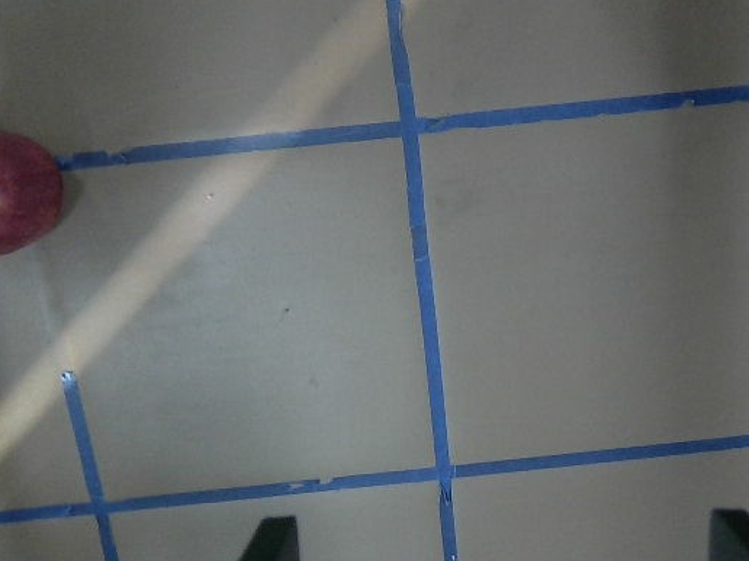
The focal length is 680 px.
Question: How far is the red apple from my fingertips? Answer in a sentence.
Answer: It measures 35.5 centimeters.

